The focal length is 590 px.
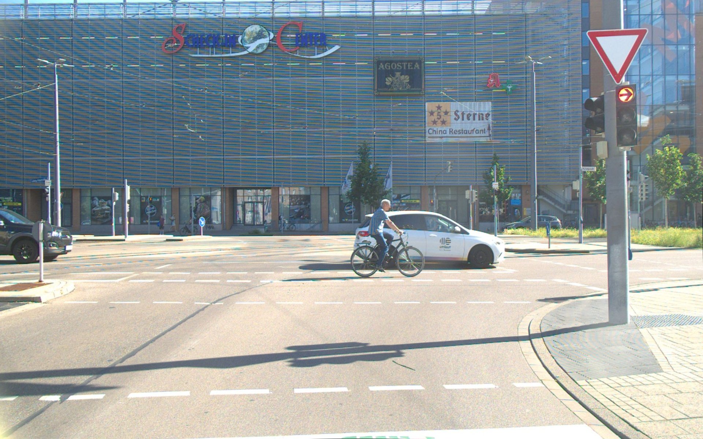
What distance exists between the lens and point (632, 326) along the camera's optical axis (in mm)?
8019

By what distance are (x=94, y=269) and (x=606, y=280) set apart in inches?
505

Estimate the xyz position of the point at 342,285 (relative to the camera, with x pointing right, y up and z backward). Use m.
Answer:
(-0.32, -1.40, -12.43)

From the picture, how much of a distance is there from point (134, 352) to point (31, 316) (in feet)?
9.80

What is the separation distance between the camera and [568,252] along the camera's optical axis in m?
22.3

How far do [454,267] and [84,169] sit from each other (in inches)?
2250

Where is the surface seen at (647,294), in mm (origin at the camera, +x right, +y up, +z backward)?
(5535, -1427, -11284)

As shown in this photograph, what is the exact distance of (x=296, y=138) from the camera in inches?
2478

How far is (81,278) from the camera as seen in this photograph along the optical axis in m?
13.4

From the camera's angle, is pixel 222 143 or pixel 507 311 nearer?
pixel 507 311

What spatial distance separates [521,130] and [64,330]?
196ft

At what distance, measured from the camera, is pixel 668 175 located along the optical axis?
44.0 metres

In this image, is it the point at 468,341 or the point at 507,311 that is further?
the point at 507,311

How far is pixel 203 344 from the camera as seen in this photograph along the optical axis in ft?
22.7

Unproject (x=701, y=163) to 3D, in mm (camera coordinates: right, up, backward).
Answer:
(39627, 5783, -68106)

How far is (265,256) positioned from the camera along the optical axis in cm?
2053

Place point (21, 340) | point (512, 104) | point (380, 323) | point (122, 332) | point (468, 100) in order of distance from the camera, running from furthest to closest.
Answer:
point (468, 100), point (512, 104), point (380, 323), point (122, 332), point (21, 340)

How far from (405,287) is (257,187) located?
54989 mm

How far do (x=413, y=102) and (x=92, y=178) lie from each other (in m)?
35.2

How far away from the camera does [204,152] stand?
208ft

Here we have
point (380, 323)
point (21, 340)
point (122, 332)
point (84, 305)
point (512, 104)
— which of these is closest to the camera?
point (21, 340)

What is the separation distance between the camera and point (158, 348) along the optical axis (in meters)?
6.88

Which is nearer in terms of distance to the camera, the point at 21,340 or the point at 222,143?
the point at 21,340
